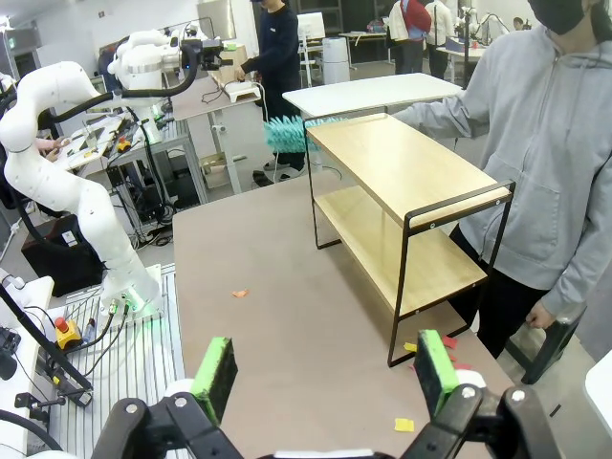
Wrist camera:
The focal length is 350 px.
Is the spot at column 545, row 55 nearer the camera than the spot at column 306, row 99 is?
Yep.
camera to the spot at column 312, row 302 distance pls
The depth of the spot at column 312, row 302 is 79.3 cm.
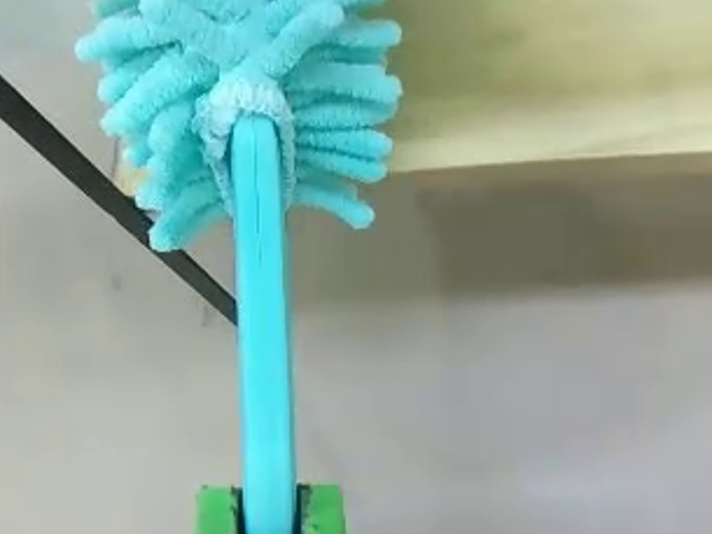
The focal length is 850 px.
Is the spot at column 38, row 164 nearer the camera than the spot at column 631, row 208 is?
Nope.
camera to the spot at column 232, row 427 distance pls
The depth of the spot at column 232, row 427 is 40.4 cm.
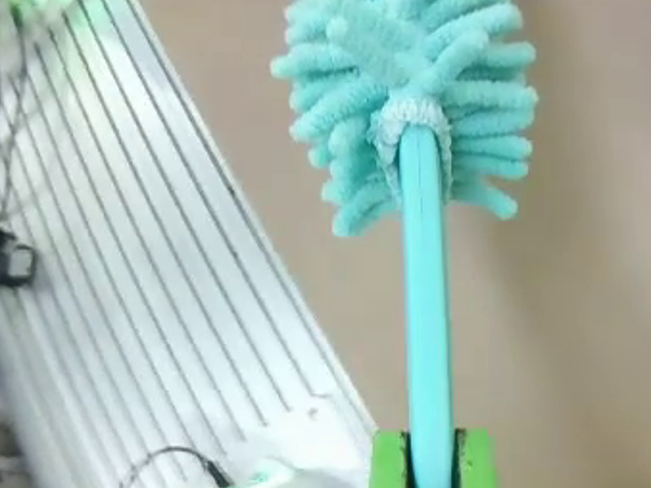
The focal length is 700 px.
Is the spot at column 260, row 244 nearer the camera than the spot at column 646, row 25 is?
Nope.
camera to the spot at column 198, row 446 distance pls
The depth of the spot at column 198, row 446 is 67.1 cm.
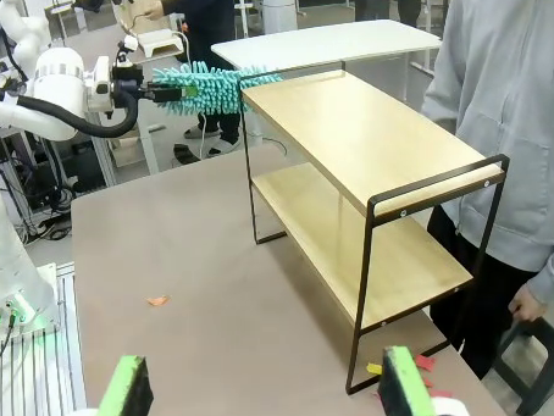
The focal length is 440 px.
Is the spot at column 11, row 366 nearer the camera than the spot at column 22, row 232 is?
Yep.
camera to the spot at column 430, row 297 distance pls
The depth of the spot at column 430, row 297 is 57.6 cm.
